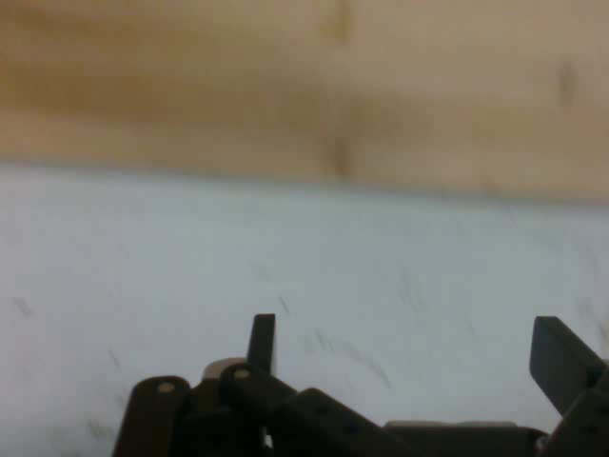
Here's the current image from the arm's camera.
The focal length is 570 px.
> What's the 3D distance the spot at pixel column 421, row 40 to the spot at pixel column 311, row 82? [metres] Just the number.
0.063
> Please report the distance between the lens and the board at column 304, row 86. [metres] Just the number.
0.322
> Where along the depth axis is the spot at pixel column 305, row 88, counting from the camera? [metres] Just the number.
0.323
